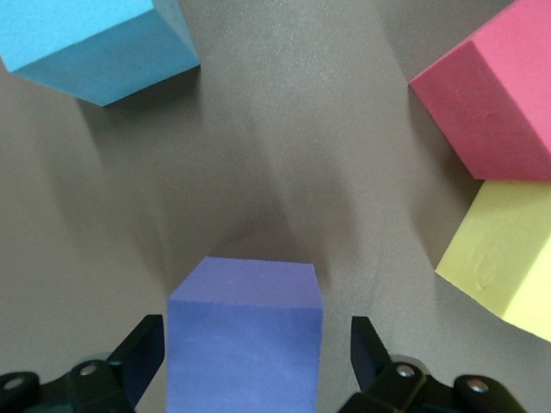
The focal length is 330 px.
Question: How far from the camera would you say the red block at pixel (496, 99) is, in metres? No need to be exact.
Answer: 0.12 m.

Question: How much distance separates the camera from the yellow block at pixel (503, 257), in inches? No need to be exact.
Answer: Somewhere near 5 in.

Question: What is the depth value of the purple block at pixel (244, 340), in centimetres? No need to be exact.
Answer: Estimated at 13 cm.

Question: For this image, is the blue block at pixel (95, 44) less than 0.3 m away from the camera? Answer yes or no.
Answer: Yes.

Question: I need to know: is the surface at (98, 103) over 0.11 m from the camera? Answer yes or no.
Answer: Yes.

